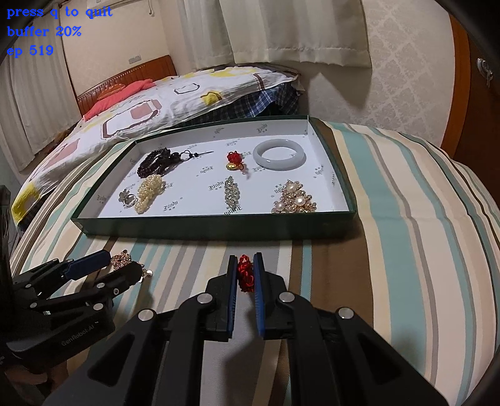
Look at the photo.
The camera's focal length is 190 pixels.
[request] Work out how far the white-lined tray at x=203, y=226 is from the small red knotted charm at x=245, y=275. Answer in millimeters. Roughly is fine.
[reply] About 60 mm.
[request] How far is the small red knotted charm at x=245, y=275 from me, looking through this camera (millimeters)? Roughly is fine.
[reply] About 113 mm.
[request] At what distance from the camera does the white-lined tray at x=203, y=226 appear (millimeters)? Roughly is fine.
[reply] About 155 mm.
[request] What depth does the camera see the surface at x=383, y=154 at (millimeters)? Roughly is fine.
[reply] About 228 mm.
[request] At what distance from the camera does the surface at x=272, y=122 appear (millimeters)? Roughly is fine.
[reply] About 280 mm.
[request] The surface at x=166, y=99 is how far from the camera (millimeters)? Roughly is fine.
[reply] About 652 mm.
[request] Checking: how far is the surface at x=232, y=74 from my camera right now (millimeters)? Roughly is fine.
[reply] About 756 mm.
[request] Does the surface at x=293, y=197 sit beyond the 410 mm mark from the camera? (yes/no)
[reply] No.
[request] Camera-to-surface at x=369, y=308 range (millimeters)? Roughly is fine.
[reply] About 106 mm.
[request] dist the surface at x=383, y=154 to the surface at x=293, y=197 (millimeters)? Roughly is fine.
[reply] About 194 mm.
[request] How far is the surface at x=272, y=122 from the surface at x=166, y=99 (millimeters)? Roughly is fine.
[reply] About 626 mm.
